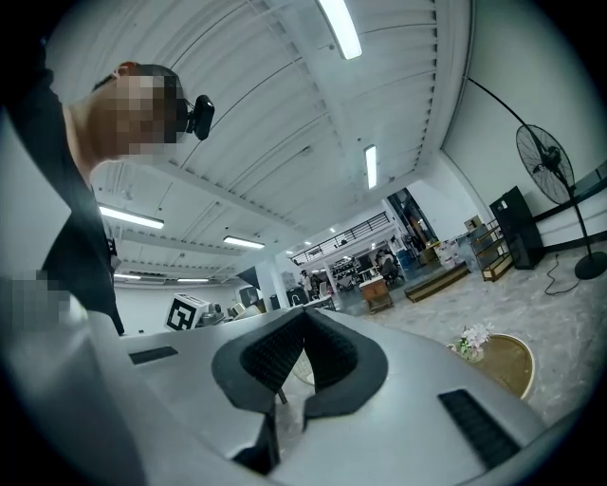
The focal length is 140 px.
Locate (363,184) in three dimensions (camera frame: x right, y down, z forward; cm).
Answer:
(147.7, -134.1, 328.4)

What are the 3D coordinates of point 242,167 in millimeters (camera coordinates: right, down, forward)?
(-884, -1018, 1837)

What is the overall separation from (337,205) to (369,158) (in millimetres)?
1957

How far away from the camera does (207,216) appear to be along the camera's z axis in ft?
8.097

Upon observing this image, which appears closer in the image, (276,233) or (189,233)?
(189,233)

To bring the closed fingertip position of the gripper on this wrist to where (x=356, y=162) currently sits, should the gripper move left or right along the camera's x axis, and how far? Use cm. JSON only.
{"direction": "right", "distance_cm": 100.2}

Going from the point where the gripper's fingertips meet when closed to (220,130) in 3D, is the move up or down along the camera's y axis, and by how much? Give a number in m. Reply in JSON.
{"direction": "up", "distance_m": 1.274}

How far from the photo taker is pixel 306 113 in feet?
4.633

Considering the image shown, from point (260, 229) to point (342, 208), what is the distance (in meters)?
2.446

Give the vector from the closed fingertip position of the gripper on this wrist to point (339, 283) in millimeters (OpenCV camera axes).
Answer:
(1514, 1877, 5833)

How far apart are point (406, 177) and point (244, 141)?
4.221 m

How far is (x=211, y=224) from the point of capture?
8.987 ft

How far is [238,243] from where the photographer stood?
312.9 cm

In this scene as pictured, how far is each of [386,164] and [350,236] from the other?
367.2 cm

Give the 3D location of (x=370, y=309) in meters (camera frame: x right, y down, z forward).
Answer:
(1.660, 1.789, 3.194)

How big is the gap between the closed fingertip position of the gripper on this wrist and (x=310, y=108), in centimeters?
204.0

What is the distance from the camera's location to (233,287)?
607.3 cm

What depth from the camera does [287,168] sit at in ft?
7.105

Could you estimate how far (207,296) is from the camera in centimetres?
508.4

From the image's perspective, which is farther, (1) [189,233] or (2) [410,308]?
(1) [189,233]

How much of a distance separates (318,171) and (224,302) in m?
6.225

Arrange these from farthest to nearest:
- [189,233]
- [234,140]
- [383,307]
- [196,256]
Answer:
[196,256] → [383,307] → [189,233] → [234,140]

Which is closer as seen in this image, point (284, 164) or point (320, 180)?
point (284, 164)

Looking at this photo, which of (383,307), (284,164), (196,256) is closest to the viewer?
(284,164)

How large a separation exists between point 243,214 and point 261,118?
195.1cm

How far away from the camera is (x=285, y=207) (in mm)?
3164

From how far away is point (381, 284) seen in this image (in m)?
3.106
